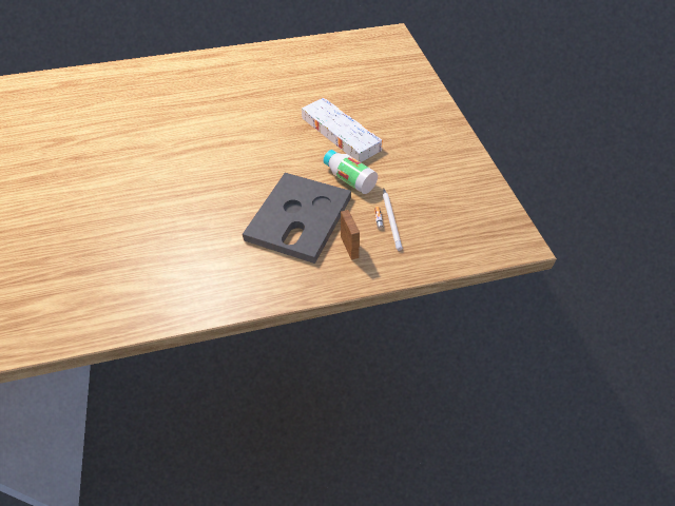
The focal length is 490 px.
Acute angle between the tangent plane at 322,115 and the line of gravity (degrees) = 89 degrees
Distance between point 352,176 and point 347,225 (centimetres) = 14.3 cm
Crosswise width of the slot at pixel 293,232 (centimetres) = 2.7 cm
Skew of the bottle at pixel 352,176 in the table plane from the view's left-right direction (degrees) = 44 degrees
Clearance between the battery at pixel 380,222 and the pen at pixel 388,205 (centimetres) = 1.0 cm
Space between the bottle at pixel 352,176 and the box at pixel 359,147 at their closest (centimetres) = 2.2 cm
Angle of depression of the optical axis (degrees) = 52 degrees
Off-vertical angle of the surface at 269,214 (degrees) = 90 degrees
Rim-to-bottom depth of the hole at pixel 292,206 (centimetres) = 1.0 cm
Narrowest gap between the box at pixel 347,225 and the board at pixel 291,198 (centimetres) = 1.8 cm
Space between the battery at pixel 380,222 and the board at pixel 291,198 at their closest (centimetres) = 4.9 cm
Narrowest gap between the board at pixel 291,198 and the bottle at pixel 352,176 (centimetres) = 1.1 cm
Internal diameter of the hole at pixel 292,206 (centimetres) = 3.2 cm
